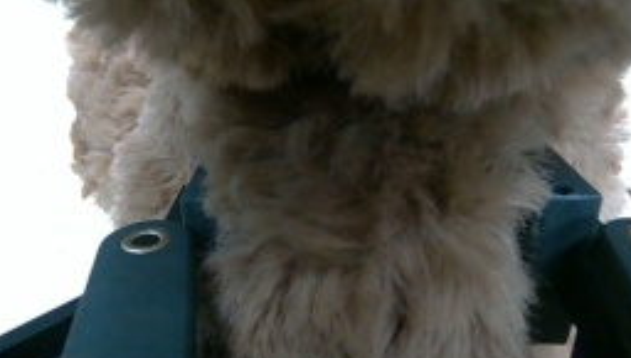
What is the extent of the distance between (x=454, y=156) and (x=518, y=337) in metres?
0.026

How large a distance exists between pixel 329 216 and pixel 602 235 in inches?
1.56

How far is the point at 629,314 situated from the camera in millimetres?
63

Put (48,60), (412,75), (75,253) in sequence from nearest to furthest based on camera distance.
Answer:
(412,75) → (75,253) → (48,60)

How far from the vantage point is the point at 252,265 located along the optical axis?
73mm

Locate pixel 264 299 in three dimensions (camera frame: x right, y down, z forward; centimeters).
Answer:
(-0.7, 1.6, 7.1)

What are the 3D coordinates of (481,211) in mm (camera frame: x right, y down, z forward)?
(23, 4, 72)

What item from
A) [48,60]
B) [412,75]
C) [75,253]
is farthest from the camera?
[48,60]

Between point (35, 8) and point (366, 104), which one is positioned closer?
point (366, 104)

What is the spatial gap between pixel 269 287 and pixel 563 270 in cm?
4.5

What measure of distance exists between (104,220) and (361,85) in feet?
0.565

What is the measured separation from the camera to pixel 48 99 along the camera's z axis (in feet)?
0.861

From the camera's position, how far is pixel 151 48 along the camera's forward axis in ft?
0.214

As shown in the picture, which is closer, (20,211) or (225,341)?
(225,341)

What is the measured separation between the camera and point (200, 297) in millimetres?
73

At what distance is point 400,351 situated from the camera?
0.067m

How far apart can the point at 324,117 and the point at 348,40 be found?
1.8cm

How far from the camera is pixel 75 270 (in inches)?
7.71

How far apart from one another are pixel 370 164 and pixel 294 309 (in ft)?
0.072

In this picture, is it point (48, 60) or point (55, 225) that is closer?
point (55, 225)

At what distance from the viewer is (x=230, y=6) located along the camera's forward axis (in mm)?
60

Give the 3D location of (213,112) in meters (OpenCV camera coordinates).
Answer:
(-0.016, -0.010, 0.083)

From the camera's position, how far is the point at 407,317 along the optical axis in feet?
0.223
